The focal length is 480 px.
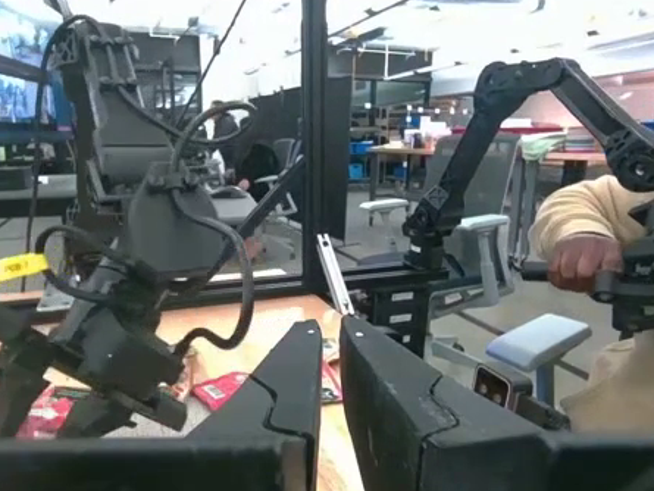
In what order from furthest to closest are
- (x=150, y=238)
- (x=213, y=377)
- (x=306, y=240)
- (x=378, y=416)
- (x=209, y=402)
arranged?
(x=306, y=240), (x=213, y=377), (x=209, y=402), (x=150, y=238), (x=378, y=416)

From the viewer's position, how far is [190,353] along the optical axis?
1.923 feet

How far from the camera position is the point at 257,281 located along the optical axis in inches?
33.29

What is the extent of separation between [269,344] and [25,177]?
91.1 centimetres

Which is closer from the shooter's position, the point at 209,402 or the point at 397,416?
the point at 397,416

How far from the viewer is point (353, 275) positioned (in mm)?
892

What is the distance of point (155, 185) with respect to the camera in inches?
11.82

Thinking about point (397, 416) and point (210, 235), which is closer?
point (397, 416)

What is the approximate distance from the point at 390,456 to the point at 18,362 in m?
0.306

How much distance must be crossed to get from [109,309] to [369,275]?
0.612m

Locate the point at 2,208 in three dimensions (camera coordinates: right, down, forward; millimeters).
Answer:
(-806, -93, 1103)

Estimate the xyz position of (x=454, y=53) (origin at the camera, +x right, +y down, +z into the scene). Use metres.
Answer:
(1.344, -2.041, 5.208)

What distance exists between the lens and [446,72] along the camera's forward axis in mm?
5199

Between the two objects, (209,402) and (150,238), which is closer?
(150,238)

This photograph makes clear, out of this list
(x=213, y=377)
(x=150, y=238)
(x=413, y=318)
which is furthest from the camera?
(x=413, y=318)

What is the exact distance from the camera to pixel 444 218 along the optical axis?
0.906 metres

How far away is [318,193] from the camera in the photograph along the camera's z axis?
0.814 meters

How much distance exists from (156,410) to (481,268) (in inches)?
29.85

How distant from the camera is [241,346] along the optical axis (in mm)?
623

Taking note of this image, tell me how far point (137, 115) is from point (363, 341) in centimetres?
37.9

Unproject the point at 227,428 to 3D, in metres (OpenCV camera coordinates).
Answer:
(-0.013, 0.023, 0.058)

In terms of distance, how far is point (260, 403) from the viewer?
6.5 cm

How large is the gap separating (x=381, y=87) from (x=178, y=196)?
510.3 cm
